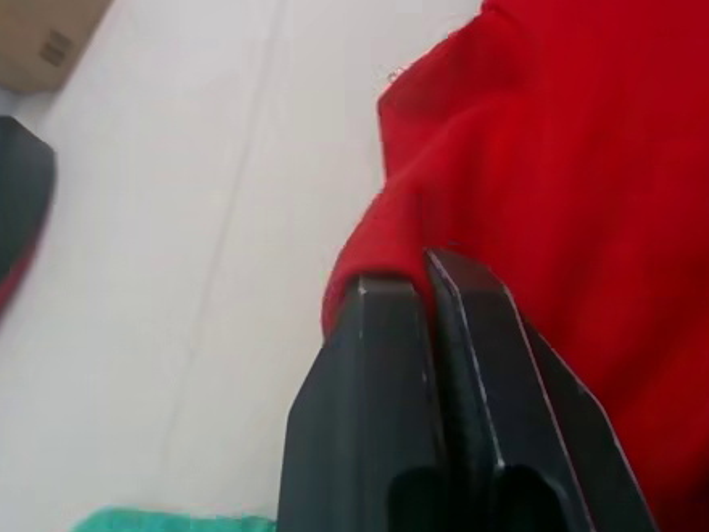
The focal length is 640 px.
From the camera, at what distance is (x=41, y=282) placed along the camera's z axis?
39.1cm

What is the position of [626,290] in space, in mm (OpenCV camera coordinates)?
(40, 4, 95)

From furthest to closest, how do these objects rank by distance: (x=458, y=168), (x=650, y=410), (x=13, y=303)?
(x=13, y=303) → (x=458, y=168) → (x=650, y=410)

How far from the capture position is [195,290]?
27.3cm

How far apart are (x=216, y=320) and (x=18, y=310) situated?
20.8cm

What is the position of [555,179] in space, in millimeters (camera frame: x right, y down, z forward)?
(34, -15, 109)

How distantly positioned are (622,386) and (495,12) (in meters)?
0.095

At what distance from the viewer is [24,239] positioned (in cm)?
38.0

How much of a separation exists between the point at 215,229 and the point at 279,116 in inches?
2.35

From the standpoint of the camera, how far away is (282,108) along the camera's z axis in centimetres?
29.1

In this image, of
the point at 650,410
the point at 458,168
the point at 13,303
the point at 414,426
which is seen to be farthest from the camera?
the point at 13,303

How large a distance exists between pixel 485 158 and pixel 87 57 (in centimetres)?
52.8

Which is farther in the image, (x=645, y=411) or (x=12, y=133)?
(x=12, y=133)

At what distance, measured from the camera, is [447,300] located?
0.075 meters

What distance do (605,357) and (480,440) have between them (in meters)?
0.039

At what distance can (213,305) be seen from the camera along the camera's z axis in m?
0.260

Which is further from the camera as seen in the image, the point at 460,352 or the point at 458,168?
the point at 458,168

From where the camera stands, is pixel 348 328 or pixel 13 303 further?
pixel 13 303

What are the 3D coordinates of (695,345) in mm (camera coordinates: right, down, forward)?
(46, 11, 86)

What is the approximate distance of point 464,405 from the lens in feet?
0.212

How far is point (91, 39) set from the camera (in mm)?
505

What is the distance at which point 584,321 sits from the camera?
96 millimetres
